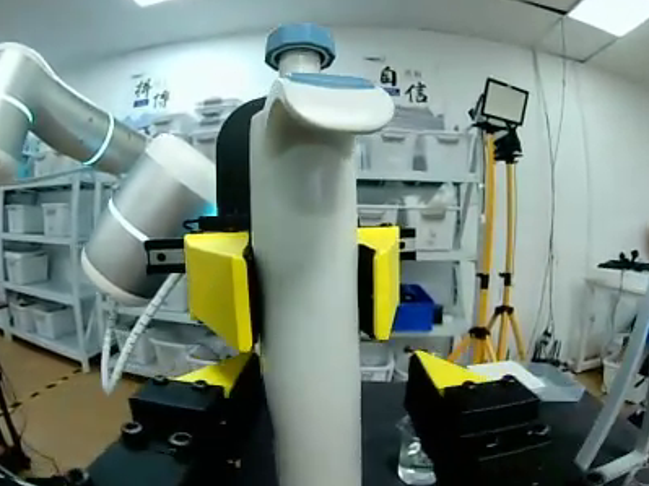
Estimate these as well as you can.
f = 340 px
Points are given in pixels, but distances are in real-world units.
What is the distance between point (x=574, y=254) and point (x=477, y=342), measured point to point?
Best guess: 1396 mm.

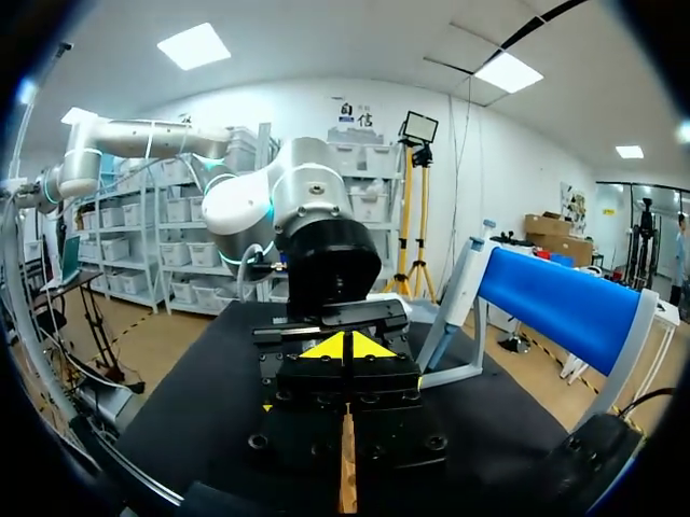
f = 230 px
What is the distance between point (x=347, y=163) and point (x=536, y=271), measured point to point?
Best guess: 1746 mm.

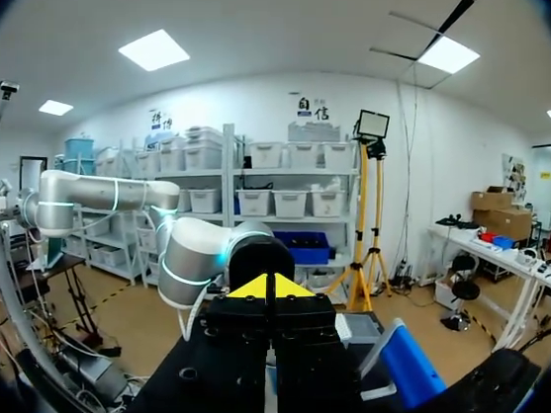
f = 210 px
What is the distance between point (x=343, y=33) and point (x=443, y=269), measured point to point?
Best guess: 2963 mm.

